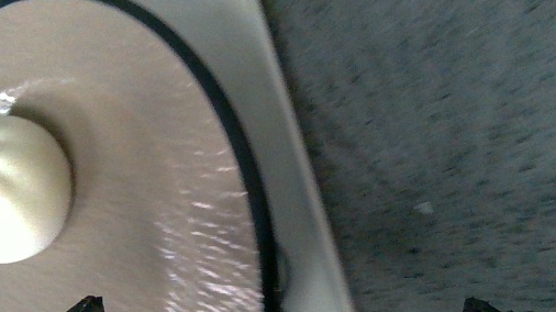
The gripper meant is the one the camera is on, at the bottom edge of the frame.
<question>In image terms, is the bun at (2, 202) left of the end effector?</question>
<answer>yes</answer>
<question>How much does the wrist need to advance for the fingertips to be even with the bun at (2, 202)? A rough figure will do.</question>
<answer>69 millimetres</answer>
